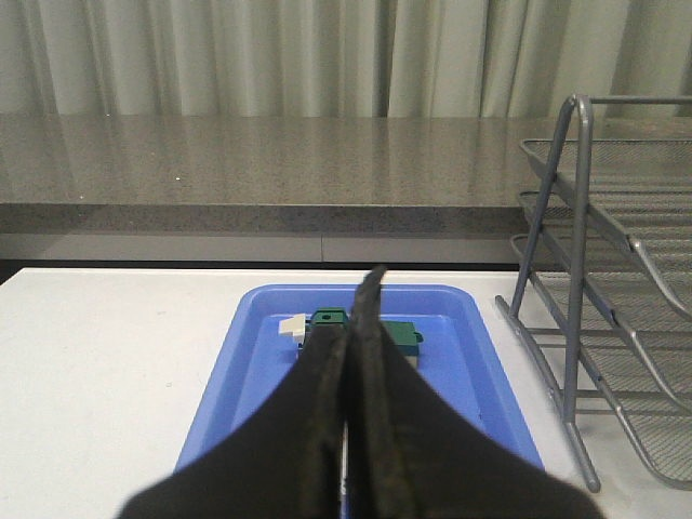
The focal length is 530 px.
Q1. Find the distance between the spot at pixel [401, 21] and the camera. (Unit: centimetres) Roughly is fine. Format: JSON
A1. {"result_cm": 115}

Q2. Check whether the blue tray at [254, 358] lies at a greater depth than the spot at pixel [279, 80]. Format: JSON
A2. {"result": false}

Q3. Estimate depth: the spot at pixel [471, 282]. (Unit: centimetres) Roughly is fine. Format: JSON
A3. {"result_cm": 69}

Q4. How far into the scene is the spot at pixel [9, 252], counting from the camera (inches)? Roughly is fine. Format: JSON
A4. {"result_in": 29}

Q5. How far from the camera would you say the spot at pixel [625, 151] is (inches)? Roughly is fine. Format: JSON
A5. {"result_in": 24}

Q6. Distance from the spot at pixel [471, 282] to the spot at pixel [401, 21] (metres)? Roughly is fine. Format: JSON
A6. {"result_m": 0.69}

